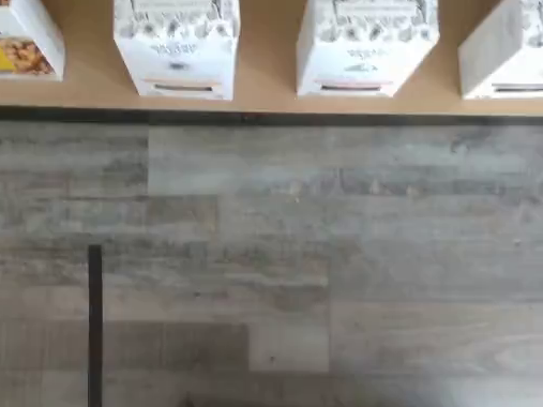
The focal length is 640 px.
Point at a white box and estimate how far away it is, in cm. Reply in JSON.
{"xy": [177, 27], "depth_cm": 63.8}
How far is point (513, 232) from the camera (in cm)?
85.8
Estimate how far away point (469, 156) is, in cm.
86.9
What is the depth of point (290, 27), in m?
0.825
